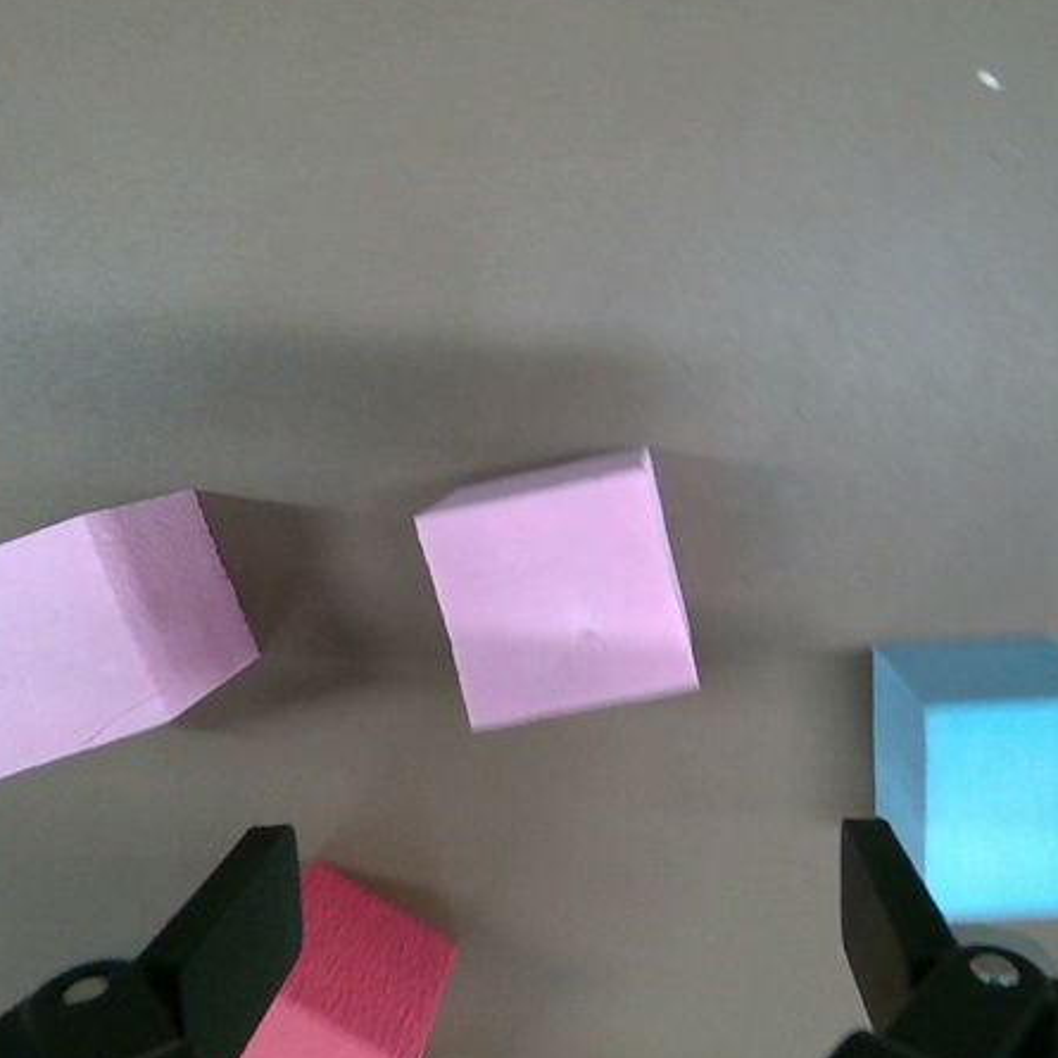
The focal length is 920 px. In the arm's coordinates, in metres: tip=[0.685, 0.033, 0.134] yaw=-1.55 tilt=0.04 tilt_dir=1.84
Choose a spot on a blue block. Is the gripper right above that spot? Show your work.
Blue block: pixel (1009, 742)
Going straight down, the gripper lands at: (600, 691)
Gap right in the image ≈ 0.109 m
Gap up in the image ≈ -0.015 m
Image right, in the arm's axes = (cos(yaw), sin(yaw)) = (cos(-1.55), sin(-1.55)) = (0.021, -1.000)
Image up, in the arm's axes = (-sin(yaw), cos(yaw)) = (1.000, 0.021)
Move = gap right × image right + gap up × image up = 0.109 × (0.021, -1.000) + (-0.015) × (1.000, 0.021) = (-0.013, -0.109) m
Target = tip + move = (0.685, 0.033) + (-0.013, -0.109) = (0.672, -0.076) m
Distance to move = √((-0.013)² + (-0.109)²) = 0.110 m
Lined up (within 0.02 m)? 0.110 ≥ 0.02, so no
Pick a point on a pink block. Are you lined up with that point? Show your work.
Pink block: pixel (58, 643)
Going straight down, the gripper lands at: (600, 691)
Gap right in the image ≈ -0.147 m
Gap up in the image ≈ 0.012 m
Image right, in the arm's axes = (cos(yaw), sin(yaw)) = (cos(-1.55), sin(-1.55)) = (0.021, -1.000)
Image up, in the arm's axes = (-sin(yaw), cos(yaw)) = (1.000, 0.021)
Move = gap right × image right + gap up × image up = -0.147 × (0.021, -1.000) + 0.012 × (1.000, 0.021) = (0.009, 0.147) m
Target = tip + move = (0.685, 0.033) + (0.009, 0.147) = (0.694, 0.180) m
Distance to move = √(0.009² + 0.147²) = 0.147 m
Lined up (within 0.02 m)? 0.147 ≥ 0.02, so no
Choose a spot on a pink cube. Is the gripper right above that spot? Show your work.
Pink cube: pixel (357, 999)
Going straight down, the gripper lands at: (600, 691)
Gap right in the image ≈ -0.076 m
Gap up in the image ≈ -0.103 m
Image right, in the arm's axes = (cos(yaw), sin(yaw)) = (cos(-1.55), sin(-1.55)) = (0.021, -1.000)
Image up, in the arm's axes = (-sin(yaw), cos(yaw)) = (1.000, 0.021)
Move = gap right × image right + gap up × image up = -0.076 × (0.021, -1.000) + (-0.103) × (1.000, 0.021) = (-0.105, 0.074) m
Target = tip + move = (0.685, 0.033) + (-0.105, 0.074) = (0.580, 0.107) m
Distance to move = √((-0.105)² + 0.074²) = 0.128 m
Lined up (within 0.02 m)? 0.128 ≥ 0.02, so no
